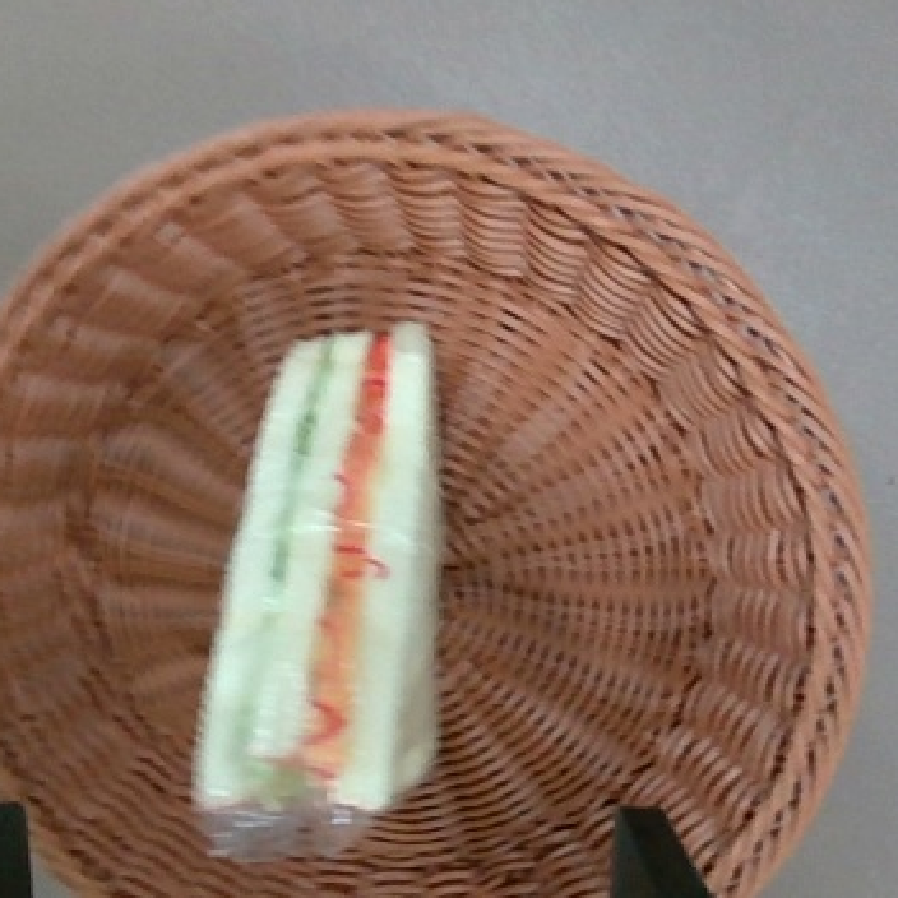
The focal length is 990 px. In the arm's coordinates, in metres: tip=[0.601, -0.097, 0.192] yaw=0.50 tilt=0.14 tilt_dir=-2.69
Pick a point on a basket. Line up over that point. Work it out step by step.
Basket: at (651, 491)
Spot straight below the gripper: (402, 654)
Error right in the image ~ 0.070 m
Error up in the image ~ 0.029 m
Image right, in the arm's axes = (cos(yaw), sin(yaw)) = (cos(0.50), sin(0.50)) = (0.878, 0.479)
Image up, in the arm's axes = (-sin(yaw), cos(yaw)) = (-0.479, 0.878)
Move = error right * image right + error up * image up = 0.070 * (0.878, 0.479) + 0.029 * (-0.479, 0.878) = (0.048, 0.059) m
Goal = tip + move = (0.601, -0.097) + (0.048, 0.059) = (0.649, -0.038) m
Distance to move = sqrt(0.048**2 + 0.059**2) = 0.076 m
Already lined up (within 0.02 m)? 0.076 >= 0.02, so no
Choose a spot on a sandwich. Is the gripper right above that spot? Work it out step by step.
Sandwich: at (332, 580)
Spot straight below the gripper: (402, 654)
Error right in the image ~ -0.019 m
Error up in the image ~ 0.017 m
Image right, in the arm's axes = (cos(yaw), sin(yaw)) = (cos(0.50), sin(0.50)) = (0.878, 0.479)
Image up, in the arm's axes = (-sin(yaw), cos(yaw)) = (-0.479, 0.878)
Move = error right * image right + error up * image up = -0.019 * (0.878, 0.479) + 0.017 * (-0.479, 0.878) = (-0.025, 0.006) m
Goal = tip + move = (0.601, -0.097) + (-0.025, 0.006) = (0.576, -0.091) m
Distance to move = sqrt((-0.025)**2 + 0.006**2) = 0.026 m
Lined up (within 0.02 m)? 0.026 >= 0.02, so no
